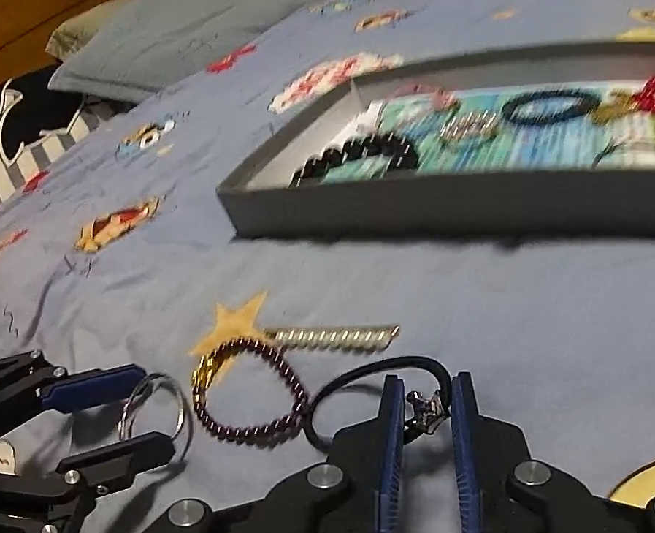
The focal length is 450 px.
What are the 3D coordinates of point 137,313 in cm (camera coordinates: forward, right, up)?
(26.6, -12.2, -2.8)

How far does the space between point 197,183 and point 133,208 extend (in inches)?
3.31

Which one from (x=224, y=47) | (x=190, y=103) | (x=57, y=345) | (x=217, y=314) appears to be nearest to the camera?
(x=217, y=314)

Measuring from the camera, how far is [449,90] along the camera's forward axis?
338 mm

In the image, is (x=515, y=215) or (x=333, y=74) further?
(x=333, y=74)

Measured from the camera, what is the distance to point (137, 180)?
49.1 cm

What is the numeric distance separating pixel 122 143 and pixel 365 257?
59.7cm

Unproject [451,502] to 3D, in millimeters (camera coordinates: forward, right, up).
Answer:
(116, 34, -70)

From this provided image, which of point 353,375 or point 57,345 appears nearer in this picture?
point 353,375

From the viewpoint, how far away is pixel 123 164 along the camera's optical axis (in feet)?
1.875

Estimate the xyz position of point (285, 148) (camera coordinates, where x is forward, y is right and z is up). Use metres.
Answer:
(0.327, -0.033, 0.087)

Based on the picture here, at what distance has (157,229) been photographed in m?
0.353

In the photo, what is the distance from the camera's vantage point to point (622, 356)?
116mm

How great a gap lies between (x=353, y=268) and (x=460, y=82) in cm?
21.0

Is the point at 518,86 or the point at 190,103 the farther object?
the point at 190,103

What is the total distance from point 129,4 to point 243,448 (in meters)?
1.232

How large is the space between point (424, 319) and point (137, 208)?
0.354m

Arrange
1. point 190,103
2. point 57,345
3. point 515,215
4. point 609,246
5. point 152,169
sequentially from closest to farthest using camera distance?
point 609,246 → point 515,215 → point 57,345 → point 152,169 → point 190,103

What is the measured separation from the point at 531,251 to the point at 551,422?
0.077 meters

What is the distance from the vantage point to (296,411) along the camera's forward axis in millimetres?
169

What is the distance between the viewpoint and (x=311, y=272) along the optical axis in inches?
8.83

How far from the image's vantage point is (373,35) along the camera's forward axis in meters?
0.626

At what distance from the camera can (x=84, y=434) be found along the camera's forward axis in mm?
218
